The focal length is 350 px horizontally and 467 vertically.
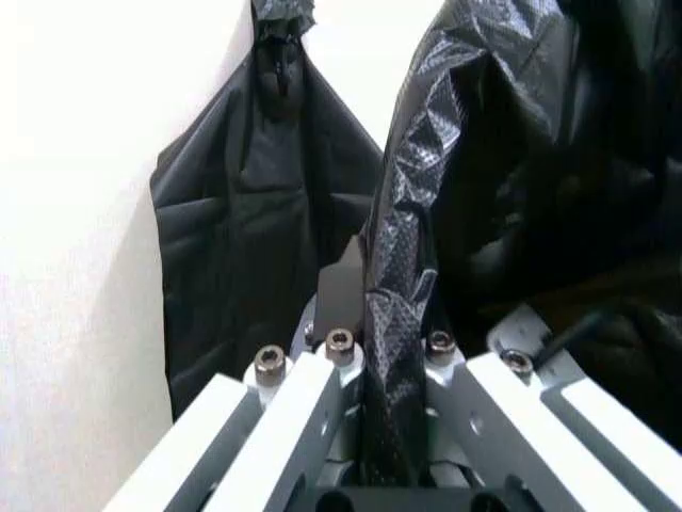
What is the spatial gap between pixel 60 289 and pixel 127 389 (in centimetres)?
10.1

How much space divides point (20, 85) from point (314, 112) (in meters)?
0.27

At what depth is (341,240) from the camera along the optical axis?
1.343 feet

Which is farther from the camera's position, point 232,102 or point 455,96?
point 232,102

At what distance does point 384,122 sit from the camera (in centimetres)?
47.2

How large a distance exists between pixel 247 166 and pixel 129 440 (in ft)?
0.85

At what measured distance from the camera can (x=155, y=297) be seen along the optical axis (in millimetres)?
373

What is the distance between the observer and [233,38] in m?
0.38

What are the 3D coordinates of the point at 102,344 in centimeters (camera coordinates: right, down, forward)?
(-24.1, 6.6, 35.3)

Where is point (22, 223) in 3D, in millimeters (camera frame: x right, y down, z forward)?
(-286, -23, 312)

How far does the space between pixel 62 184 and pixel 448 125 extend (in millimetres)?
366

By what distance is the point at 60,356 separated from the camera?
0.34 m

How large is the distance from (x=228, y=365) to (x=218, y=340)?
26mm

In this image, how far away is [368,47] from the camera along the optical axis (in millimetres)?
448

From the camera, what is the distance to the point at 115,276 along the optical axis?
0.35 m

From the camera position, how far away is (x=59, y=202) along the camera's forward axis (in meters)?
0.32

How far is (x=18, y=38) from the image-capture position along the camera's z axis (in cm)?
29.6

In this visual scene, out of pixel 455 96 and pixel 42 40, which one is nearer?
pixel 455 96

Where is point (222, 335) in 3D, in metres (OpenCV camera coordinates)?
(-0.124, 0.063, 0.372)

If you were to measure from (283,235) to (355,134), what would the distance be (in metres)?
0.12

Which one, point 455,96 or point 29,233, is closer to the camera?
point 455,96
